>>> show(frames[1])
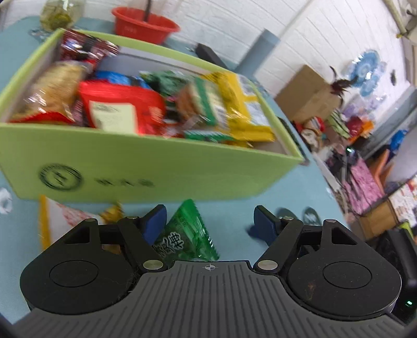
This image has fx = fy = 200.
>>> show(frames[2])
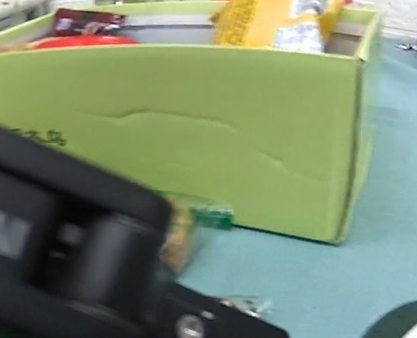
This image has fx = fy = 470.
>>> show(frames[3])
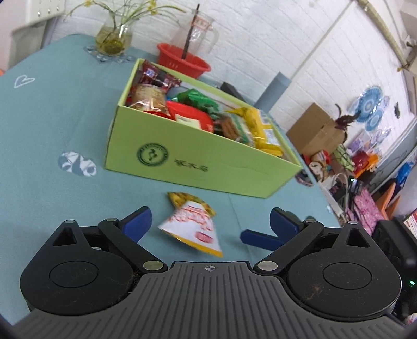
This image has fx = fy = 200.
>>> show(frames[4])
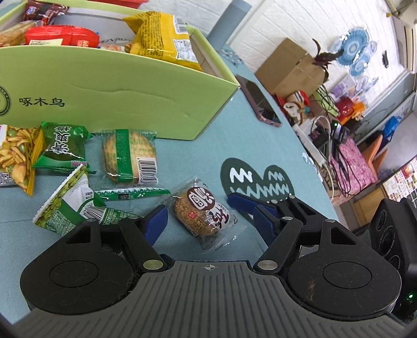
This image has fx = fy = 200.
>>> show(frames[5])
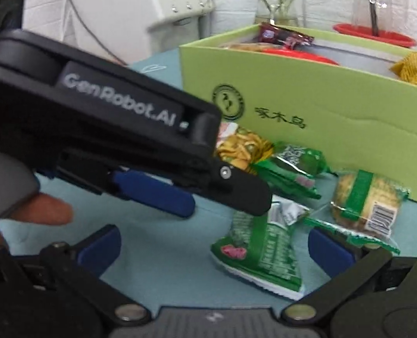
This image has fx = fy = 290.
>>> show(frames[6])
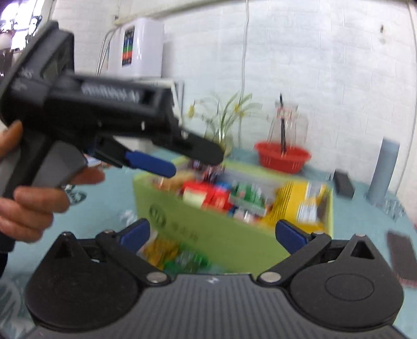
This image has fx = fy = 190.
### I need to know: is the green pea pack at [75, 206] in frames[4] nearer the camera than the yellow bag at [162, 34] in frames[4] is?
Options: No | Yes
Yes

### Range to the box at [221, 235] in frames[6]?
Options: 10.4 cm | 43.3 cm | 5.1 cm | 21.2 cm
21.2 cm

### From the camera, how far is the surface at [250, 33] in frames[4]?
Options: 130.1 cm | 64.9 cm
64.9 cm

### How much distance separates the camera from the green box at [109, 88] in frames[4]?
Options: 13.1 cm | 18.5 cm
13.1 cm

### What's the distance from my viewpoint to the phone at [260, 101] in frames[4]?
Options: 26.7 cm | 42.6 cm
42.6 cm

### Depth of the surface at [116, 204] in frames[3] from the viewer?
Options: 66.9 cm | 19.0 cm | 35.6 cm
19.0 cm

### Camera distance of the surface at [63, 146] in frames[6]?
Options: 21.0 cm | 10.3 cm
10.3 cm

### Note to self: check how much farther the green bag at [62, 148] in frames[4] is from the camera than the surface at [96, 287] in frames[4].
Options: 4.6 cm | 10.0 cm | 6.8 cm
6.8 cm

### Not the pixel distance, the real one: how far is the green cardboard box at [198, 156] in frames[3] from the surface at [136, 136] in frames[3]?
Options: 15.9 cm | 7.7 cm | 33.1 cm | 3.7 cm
7.7 cm

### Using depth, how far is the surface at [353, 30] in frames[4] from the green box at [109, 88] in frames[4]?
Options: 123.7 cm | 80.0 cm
123.7 cm

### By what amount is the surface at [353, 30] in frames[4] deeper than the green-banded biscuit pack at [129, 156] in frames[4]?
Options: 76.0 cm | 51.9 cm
51.9 cm

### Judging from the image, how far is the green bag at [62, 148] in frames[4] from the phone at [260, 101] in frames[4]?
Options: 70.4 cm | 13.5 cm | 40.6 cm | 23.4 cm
40.6 cm

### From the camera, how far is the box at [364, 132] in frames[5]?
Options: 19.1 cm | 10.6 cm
19.1 cm

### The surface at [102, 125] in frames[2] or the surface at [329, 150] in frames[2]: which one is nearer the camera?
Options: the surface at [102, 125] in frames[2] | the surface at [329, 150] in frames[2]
the surface at [329, 150] in frames[2]

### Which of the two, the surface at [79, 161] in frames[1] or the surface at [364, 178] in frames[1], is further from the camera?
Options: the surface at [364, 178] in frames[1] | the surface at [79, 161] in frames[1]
the surface at [364, 178] in frames[1]

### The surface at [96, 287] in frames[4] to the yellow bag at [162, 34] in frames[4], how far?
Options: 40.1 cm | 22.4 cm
22.4 cm

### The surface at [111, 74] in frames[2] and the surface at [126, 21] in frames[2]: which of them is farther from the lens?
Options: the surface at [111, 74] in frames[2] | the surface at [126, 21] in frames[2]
the surface at [126, 21] in frames[2]

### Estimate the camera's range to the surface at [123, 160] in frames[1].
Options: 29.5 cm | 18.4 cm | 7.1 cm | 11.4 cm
11.4 cm

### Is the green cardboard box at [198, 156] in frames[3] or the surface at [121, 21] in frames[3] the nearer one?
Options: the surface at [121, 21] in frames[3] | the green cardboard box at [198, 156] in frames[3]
the green cardboard box at [198, 156] in frames[3]

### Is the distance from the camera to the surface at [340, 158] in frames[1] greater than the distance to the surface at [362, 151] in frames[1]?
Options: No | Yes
No

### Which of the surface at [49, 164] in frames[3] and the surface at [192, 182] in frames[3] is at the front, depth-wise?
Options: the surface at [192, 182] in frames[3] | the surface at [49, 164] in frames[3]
the surface at [49, 164] in frames[3]

